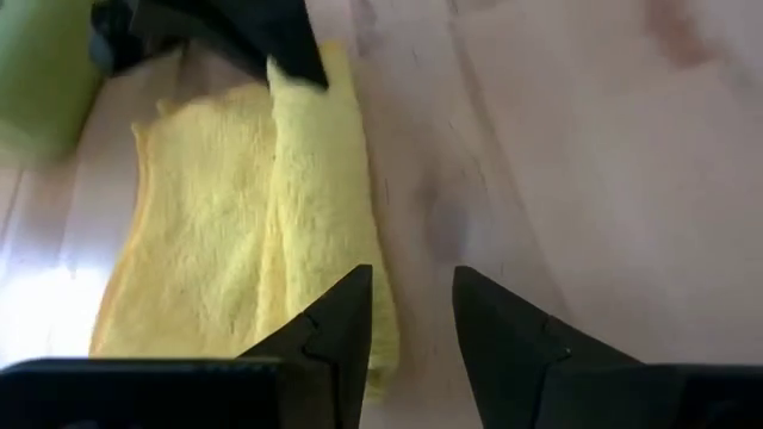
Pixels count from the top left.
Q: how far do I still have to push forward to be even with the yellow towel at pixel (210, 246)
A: 55 mm along the approach axis.
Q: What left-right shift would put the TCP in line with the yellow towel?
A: 85 mm to the left, roughly.
